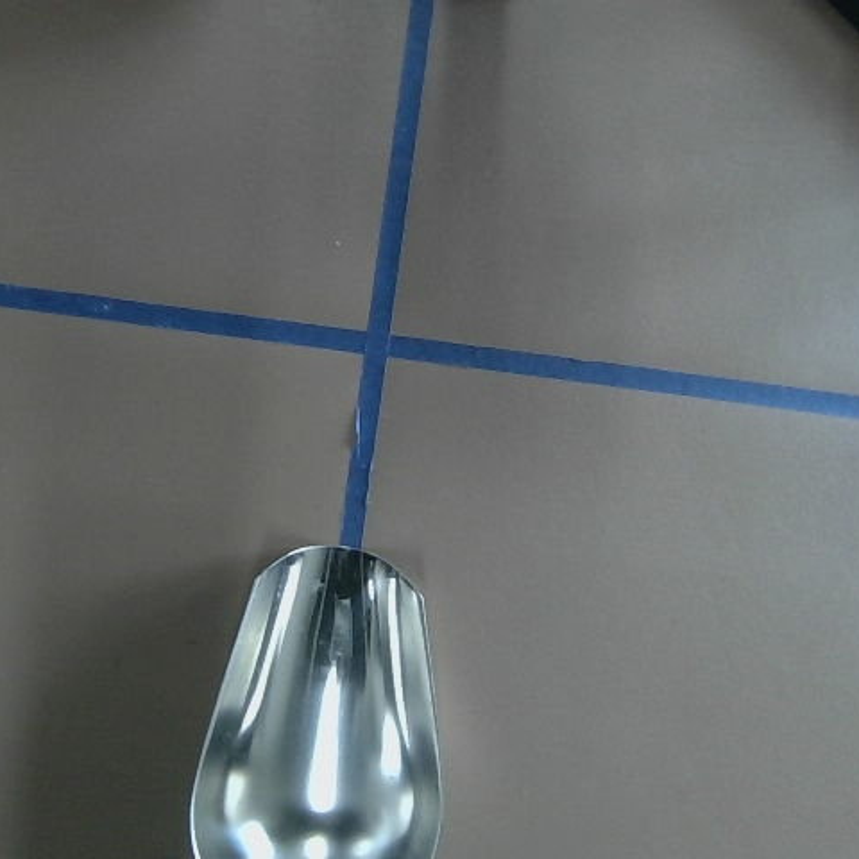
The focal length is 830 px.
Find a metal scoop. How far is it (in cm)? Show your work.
Pixel: (321, 747)
Edge pixels: (217, 702), (432, 702)
Size in pixels = 432 − 217 = 215 px
Actual size ≈ 8.7 cm
Distance = focal length × actual size / size in pixels = 830 × 8.7 / 215 = 33.6 cm
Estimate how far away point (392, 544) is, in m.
0.359
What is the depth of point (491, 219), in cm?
36.2
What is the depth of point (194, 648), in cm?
35.7
